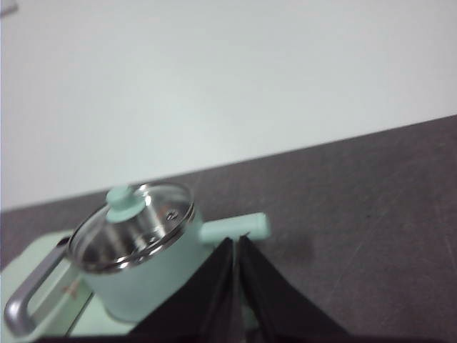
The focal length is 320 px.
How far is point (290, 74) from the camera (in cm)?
71.7
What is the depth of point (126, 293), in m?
0.345
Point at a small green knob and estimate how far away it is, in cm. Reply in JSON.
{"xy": [126, 205], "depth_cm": 37.8}
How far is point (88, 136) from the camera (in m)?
0.842
